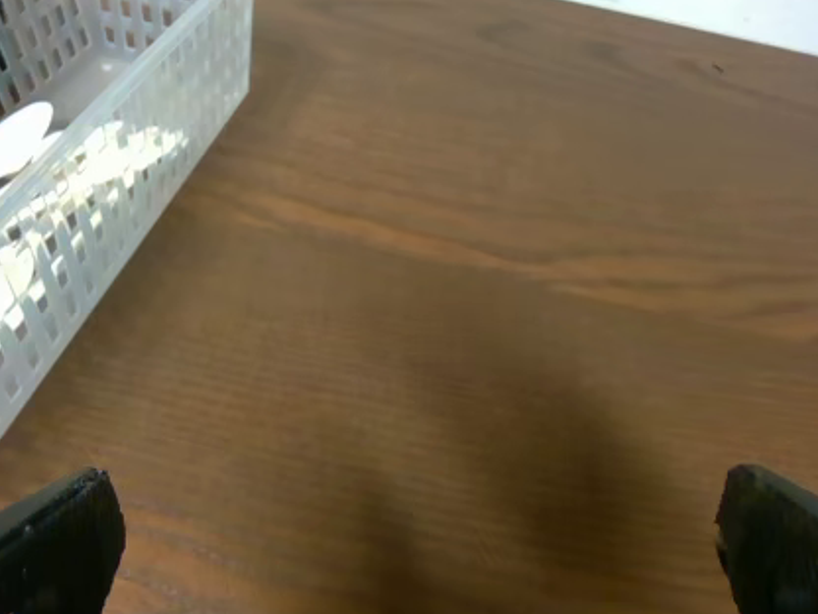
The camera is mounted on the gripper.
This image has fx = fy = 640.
quick check: the white basket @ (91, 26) left or right of the tool tip Pretty sure it's left.
How far forward of the tool tip is the white basket, along the tool axis? [inches] About 13.8 inches along the axis.
My hand camera: how far up or down to the white basket from my aim? [inches] 2.2 inches up relative to the gripper axis.
